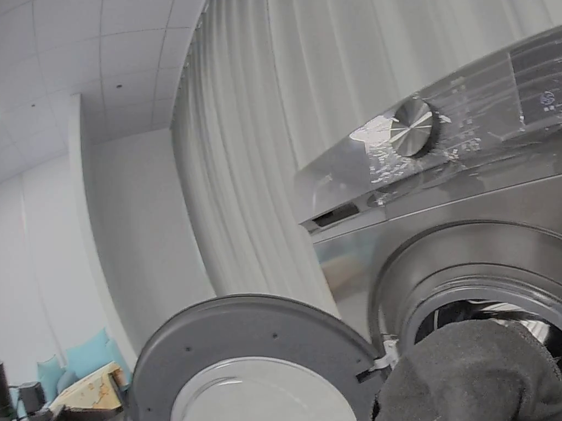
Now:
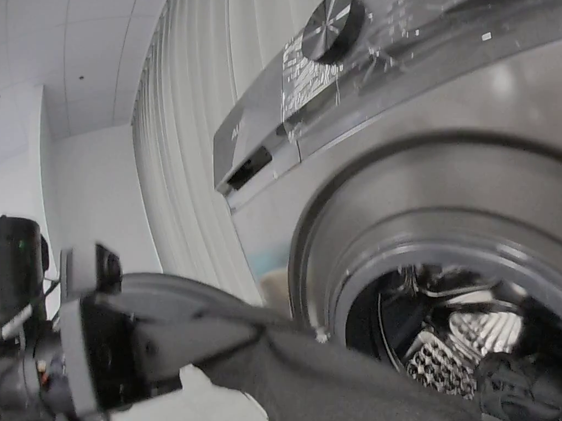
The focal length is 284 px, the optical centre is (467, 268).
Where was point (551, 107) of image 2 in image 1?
out of view
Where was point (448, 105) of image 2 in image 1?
[502, 203]
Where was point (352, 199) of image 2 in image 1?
[425, 250]
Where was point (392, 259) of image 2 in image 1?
[456, 293]
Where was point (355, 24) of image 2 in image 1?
[435, 134]
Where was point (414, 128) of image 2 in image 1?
[478, 214]
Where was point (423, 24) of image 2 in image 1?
[487, 148]
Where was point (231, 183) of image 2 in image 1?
[316, 221]
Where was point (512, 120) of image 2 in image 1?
[544, 218]
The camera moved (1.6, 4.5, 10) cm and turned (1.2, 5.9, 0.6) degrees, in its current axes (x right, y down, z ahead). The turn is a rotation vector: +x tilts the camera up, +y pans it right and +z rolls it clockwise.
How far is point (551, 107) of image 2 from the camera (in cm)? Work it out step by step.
In image 1: out of view, so can't triangulate
Estimated depth ~ 13.8 cm
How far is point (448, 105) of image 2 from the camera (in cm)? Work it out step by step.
In image 1: (502, 203)
Lens distortion: too large to triangulate
Estimated depth ~ 15.9 cm
